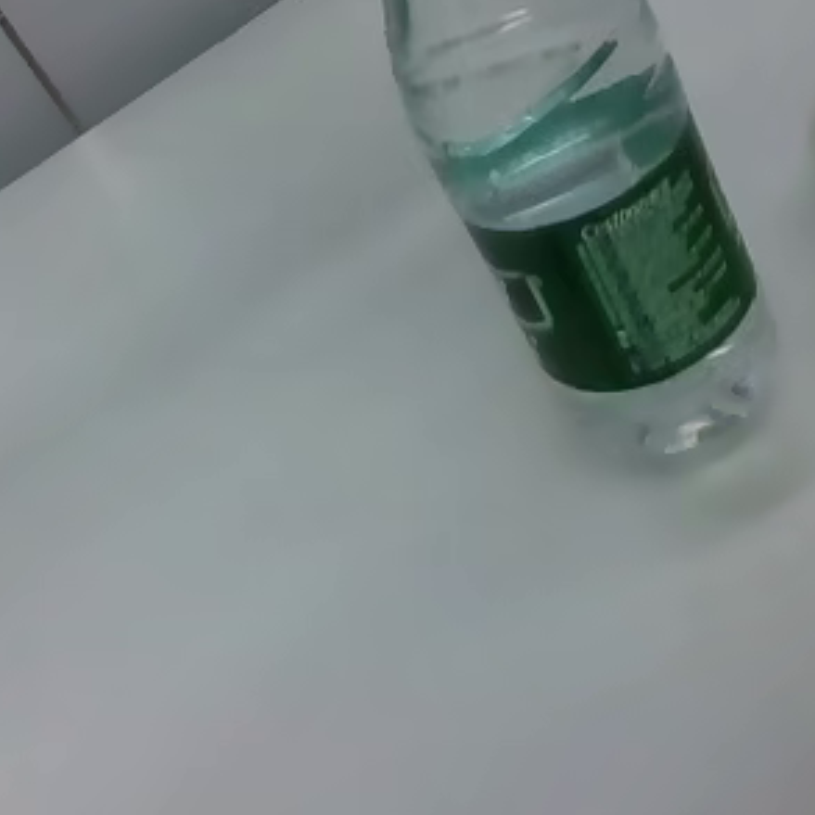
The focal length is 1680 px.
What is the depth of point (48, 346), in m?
0.671
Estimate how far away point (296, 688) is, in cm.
46.9
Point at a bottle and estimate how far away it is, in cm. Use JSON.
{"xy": [529, 65], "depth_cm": 38.3}
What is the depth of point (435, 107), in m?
0.396
